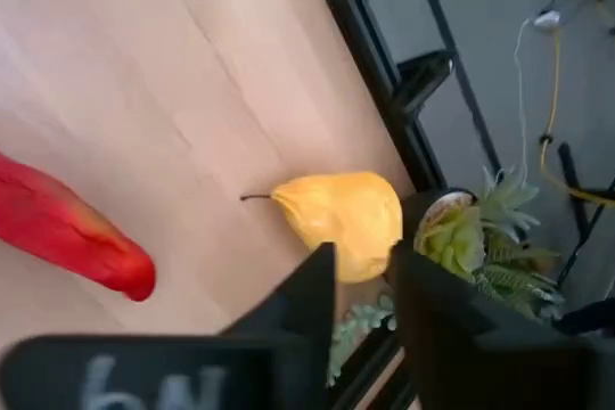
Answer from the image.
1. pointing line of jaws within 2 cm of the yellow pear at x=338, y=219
no
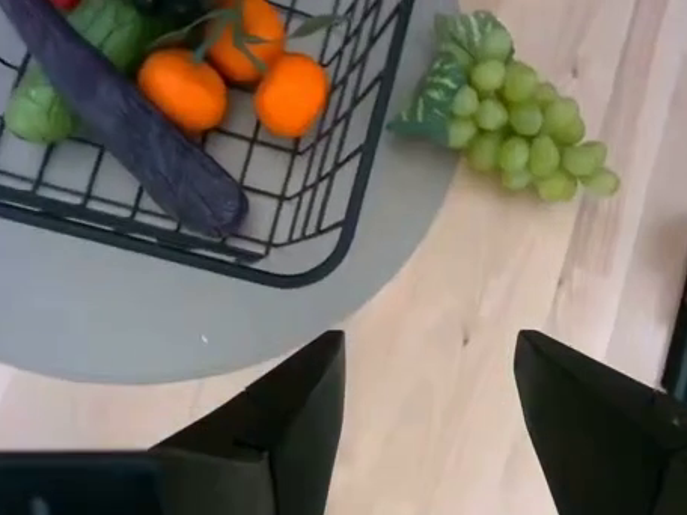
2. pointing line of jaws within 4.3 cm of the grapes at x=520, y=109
no
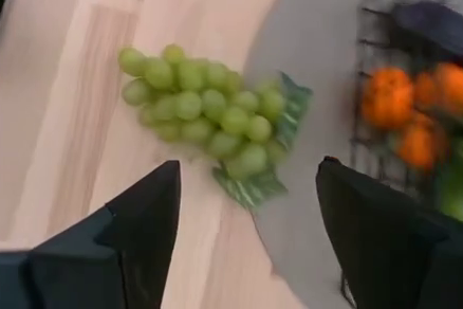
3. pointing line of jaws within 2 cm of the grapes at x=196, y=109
no
